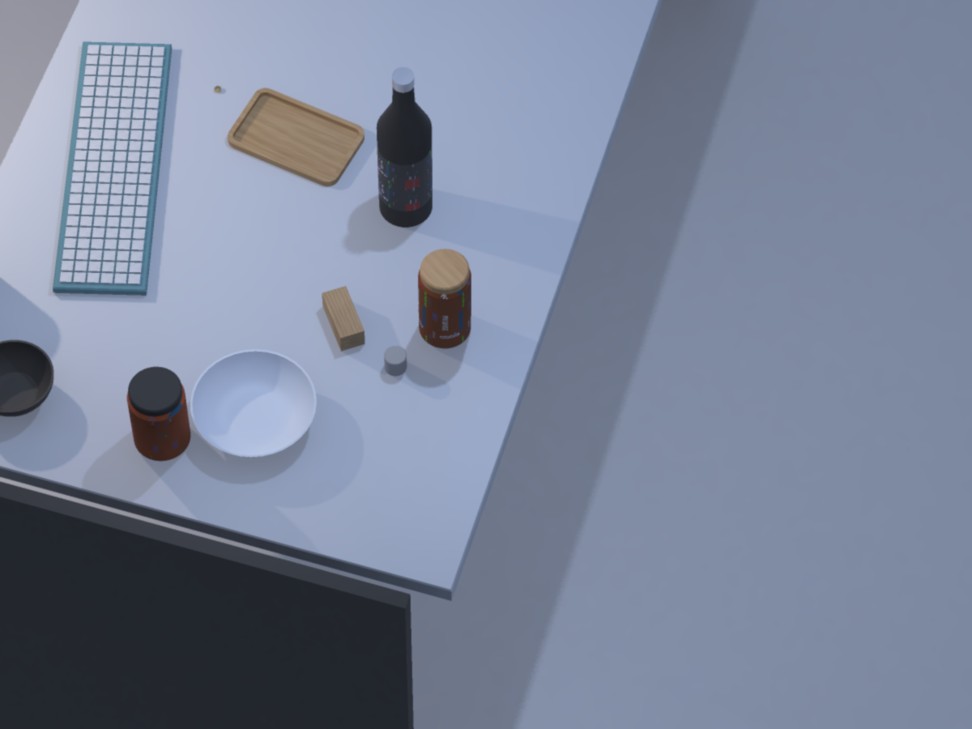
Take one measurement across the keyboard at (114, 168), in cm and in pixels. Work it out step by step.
Real size ~ 12.9 cm
Edges: (68, 163), (158, 173)
Size in the image = sqrt((158 - 68)**2 + (173 - 163)**2) = 91 px
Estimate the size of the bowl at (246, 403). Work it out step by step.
Real size ~ 16.9 cm
Edges: (190, 408), (315, 398)
Size in the image = sqrt((315 - 190)**2 + (408 - 398)**2) = 125 px
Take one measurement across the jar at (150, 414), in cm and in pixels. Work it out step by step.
Real size ~ 7.6 cm
Edges: (129, 418), (186, 409)
Size in the image = sqrt((186 - 129)**2 + (418 - 409)**2) = 58 px
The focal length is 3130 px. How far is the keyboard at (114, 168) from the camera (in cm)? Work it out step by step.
Distance from the camera = focal length * real size / size in the image = 3130 * 12.9 / 91 = 443.7 cm
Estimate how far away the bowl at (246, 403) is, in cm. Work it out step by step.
Distance from the camera = focal length * real size / size in the image = 3130 * 16.9 / 125 = 423.2 cm
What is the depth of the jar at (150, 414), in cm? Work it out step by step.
Distance from the camera = focal length * real size / size in the image = 3130 * 7.6 / 58 = 410.1 cm
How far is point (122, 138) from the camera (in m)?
4.481
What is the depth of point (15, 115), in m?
5.293
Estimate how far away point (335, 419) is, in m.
4.253
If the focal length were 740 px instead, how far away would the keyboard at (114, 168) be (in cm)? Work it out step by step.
Distance from the camera = focal length * real size / size in the image = 740 * 12.9 / 91 = 104.9 cm
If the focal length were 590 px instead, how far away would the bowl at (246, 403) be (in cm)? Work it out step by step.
Distance from the camera = focal length * real size / size in the image = 590 * 16.9 / 125 = 79.8 cm
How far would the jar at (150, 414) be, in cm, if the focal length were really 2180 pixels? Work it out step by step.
Distance from the camera = focal length * real size / size in the image = 2180 * 7.6 / 58 = 285.7 cm
